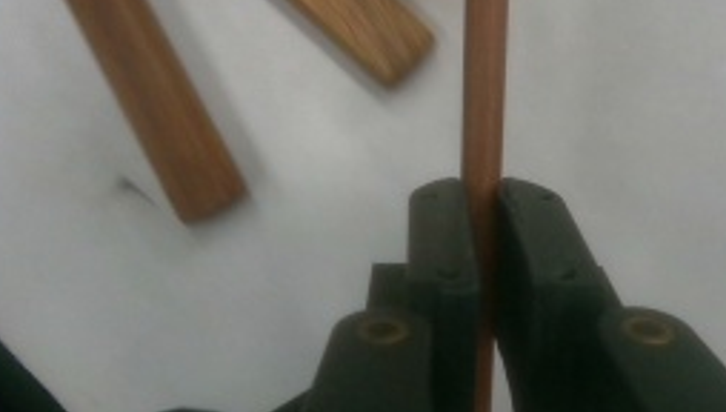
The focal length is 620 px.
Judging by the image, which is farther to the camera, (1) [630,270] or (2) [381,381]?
(1) [630,270]

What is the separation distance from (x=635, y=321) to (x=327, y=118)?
0.091 metres

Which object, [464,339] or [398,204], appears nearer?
[464,339]

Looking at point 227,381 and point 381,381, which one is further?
point 227,381

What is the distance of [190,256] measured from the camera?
0.483 ft

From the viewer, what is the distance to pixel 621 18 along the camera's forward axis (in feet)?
0.453

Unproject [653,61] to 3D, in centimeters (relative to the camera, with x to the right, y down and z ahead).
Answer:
(6.8, -3.4, 13.8)

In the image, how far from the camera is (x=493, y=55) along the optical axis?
0.263 feet

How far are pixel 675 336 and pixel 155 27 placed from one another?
117mm

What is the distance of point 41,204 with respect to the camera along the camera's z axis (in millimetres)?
148

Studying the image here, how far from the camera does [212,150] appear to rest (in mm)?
134

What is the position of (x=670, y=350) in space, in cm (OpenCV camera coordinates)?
(3.2, 1.5, 6.3)

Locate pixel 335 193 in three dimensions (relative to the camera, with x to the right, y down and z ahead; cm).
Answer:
(-0.6, -0.3, 14.5)

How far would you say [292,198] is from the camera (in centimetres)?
14.5

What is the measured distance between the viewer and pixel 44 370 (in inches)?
5.93

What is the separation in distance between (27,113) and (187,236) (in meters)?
0.045

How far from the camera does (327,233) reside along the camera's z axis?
145 millimetres

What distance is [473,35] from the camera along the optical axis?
0.080 metres

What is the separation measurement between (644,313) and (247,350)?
0.101 m

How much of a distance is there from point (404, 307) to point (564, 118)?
0.085m

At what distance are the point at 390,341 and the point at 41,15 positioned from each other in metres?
0.122
